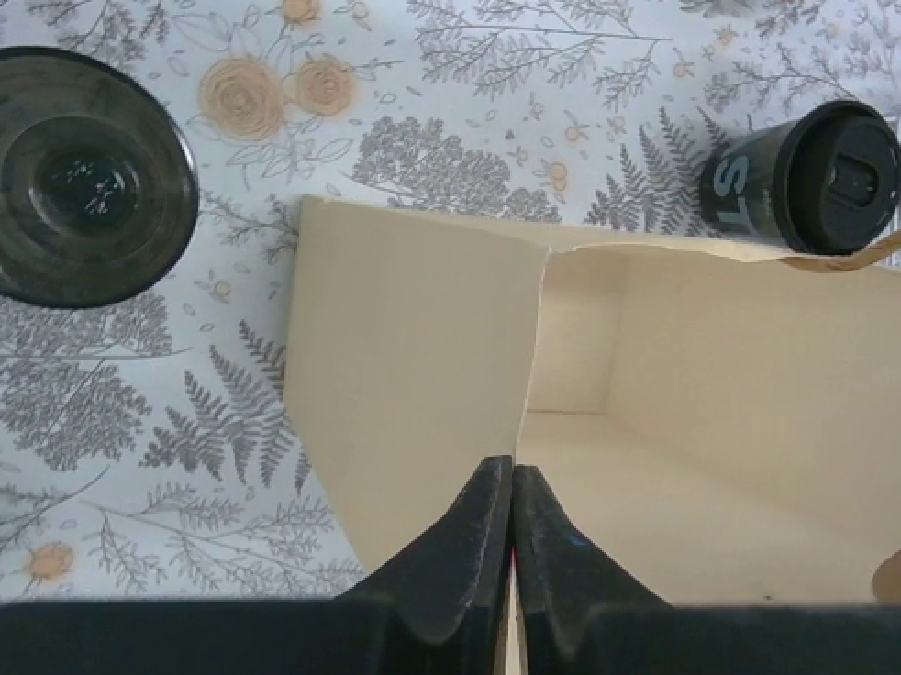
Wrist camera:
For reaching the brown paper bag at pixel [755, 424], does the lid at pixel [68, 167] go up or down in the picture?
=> down
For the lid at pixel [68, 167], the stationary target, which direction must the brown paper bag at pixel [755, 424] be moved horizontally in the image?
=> left
